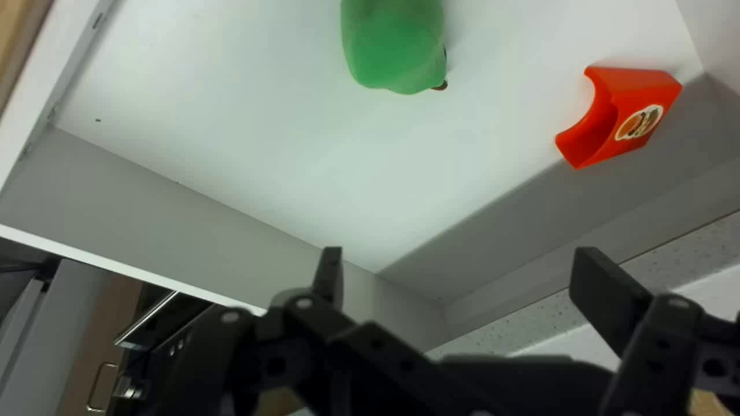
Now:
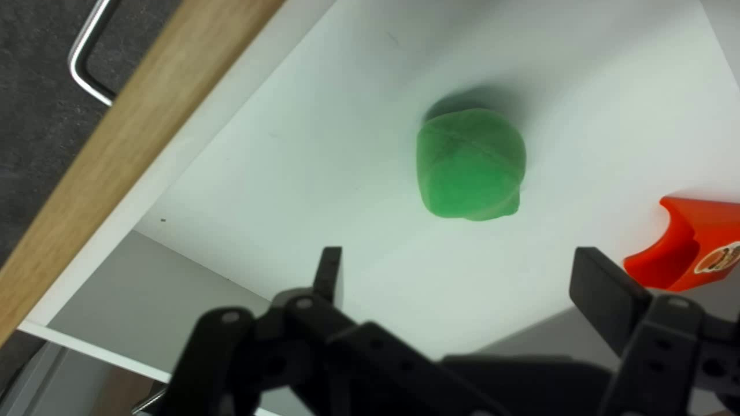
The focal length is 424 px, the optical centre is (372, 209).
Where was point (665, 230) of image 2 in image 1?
[591, 103]
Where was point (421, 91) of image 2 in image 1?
out of view
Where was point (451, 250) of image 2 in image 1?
[392, 137]
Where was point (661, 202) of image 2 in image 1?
[586, 73]
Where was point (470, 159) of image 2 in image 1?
[389, 17]
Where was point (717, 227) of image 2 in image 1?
[634, 91]
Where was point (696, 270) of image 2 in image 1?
[617, 137]
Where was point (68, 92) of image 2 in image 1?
out of view
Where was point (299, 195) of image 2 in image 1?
[233, 83]
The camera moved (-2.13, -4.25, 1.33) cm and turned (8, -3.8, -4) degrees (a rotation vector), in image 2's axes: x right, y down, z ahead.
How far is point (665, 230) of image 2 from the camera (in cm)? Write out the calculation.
Same point in image 1: (591, 103)
Lens distortion: small
Corrected for the turn = (591, 103) rotated by (-8, 3.8, 4) degrees = (627, 178)
Parallax in y = 178 − 230 = -52 px
Pixels from centre = 178 − 209 = -31 px
Depth = (focal length × move down − pixels from centre × move ahead) ÷ parallax = (424 × (-4.25) − (-31) × 1.33) ÷ (-52) = (-1802 − (-41.23)) ÷ (-52) = -1760.77 ÷ (-52) = 33.9 cm
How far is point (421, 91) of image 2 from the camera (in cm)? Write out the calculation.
Same point in image 1: out of view, so can't triangulate
Depth ≈ 25.2 cm
